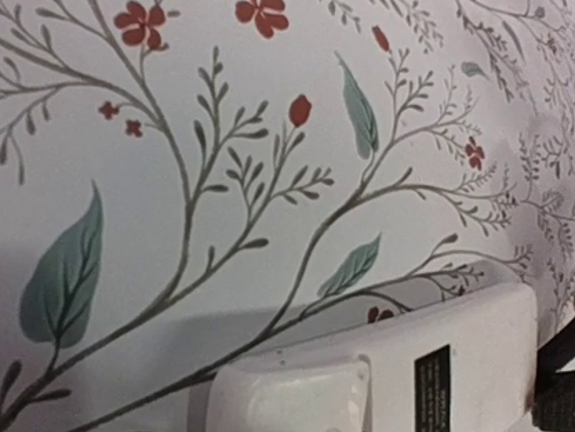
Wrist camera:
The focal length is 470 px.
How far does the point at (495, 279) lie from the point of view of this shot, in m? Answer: It's roughly 0.180 meters from the lens.
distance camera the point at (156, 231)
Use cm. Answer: Depth: 9.5 centimeters.
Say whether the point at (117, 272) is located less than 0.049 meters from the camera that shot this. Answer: No
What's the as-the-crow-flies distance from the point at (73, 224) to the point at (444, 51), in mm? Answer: I'd say 152 millimeters.
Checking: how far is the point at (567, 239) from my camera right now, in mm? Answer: I'd estimate 242 millimeters.
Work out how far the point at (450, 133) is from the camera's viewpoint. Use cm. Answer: Somewhere near 16.8 centimeters.
